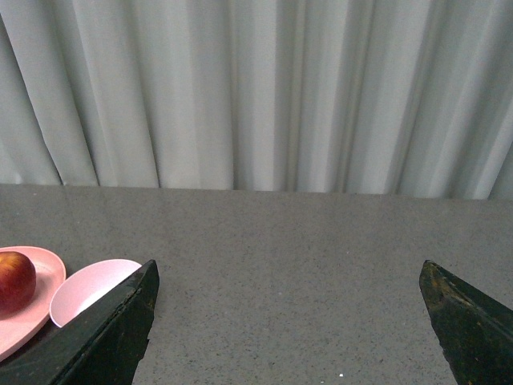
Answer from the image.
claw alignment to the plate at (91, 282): left: 242 mm, then down: 259 mm
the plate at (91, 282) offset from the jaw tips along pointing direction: 249 mm
